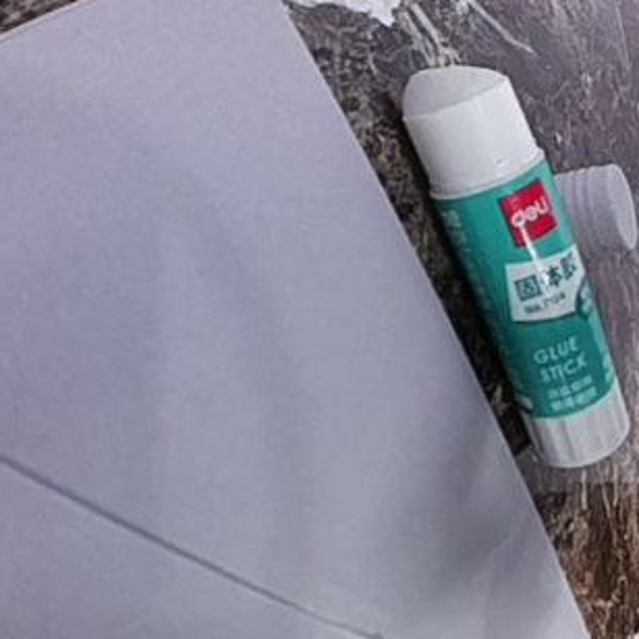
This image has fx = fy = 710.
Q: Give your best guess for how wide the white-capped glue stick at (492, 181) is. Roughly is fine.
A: Best guess: 2 centimeters.
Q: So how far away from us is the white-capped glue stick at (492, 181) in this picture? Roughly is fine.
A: Its depth is about 12 centimeters.
